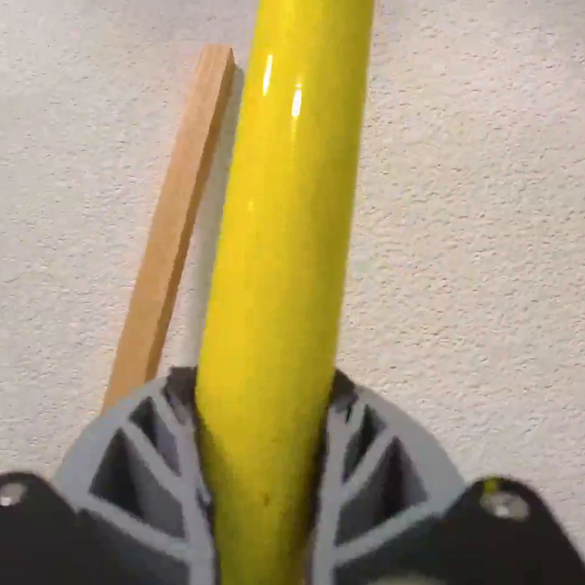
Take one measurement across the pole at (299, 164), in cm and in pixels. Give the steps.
True size ≈ 2.5 cm
Opposite edges: (232, 156), (357, 172)
Apparent size = √((357 - 232)² + (172 - 156)²) = 126 px
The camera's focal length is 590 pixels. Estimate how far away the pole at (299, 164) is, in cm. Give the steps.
Depth = focal length × true size / apparent size = 590 × 2.5 / 126 = 11.7 cm
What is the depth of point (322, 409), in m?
0.110
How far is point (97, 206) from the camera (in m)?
0.391
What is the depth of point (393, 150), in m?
0.359
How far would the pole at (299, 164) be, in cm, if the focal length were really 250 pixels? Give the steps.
Depth = focal length × true size / apparent size = 250 × 2.5 / 126 = 5.0 cm
